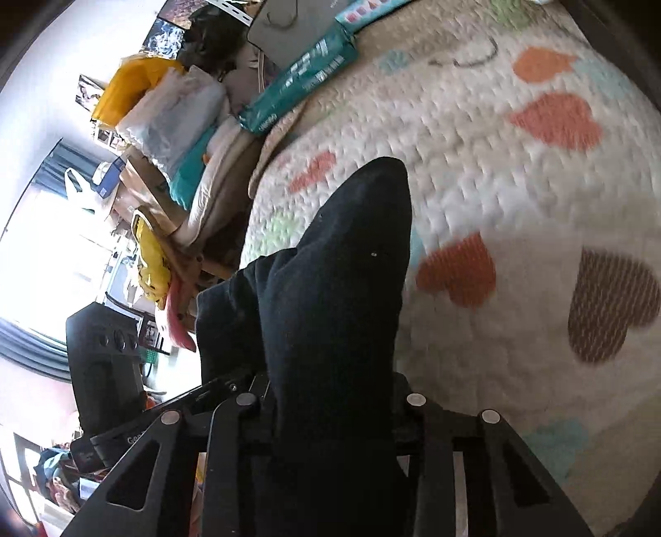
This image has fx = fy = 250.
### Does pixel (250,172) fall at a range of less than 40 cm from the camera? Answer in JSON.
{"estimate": false}

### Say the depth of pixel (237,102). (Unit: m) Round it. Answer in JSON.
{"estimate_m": 0.65}

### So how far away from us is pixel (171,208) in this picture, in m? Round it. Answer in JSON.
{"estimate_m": 0.75}

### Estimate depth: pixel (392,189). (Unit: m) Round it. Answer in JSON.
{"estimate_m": 0.11}

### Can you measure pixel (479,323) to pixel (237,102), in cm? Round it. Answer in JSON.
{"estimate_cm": 90}

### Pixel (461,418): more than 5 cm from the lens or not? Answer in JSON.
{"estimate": true}

